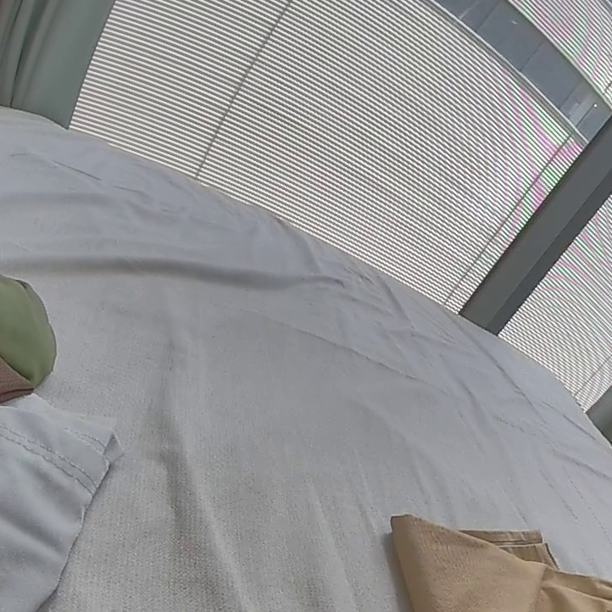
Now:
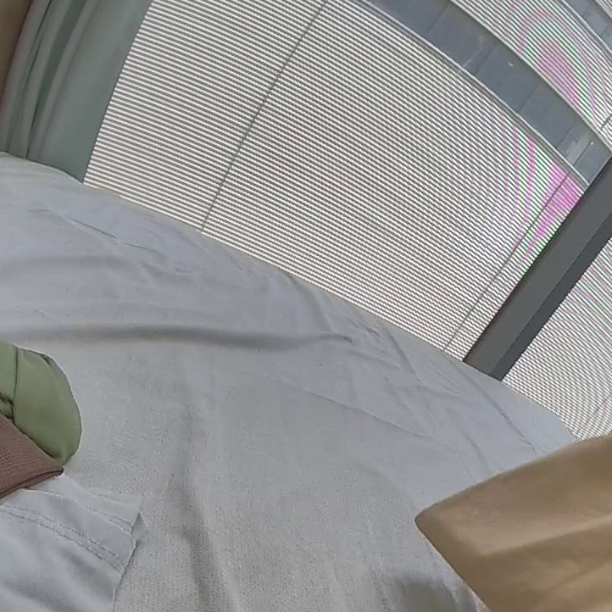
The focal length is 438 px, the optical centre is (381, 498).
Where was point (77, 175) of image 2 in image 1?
[62, 122]
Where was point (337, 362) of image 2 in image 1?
[328, 303]
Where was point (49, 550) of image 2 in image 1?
[14, 464]
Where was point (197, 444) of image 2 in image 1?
[178, 372]
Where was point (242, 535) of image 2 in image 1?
[223, 461]
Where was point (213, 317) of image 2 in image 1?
[199, 254]
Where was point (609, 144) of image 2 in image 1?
[611, 105]
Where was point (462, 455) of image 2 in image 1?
[456, 400]
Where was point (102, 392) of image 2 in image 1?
[80, 321]
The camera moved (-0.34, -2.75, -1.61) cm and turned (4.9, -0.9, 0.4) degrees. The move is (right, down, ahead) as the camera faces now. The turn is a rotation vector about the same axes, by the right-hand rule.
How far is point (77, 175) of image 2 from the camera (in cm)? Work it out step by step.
Match in image 1: (62, 122)
Lens distortion: too large to triangulate
Estimated depth ≈ 74.6 cm
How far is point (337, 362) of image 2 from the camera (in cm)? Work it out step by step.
Match in image 1: (328, 303)
Lens distortion: too large to triangulate
Estimated depth ≈ 70.2 cm
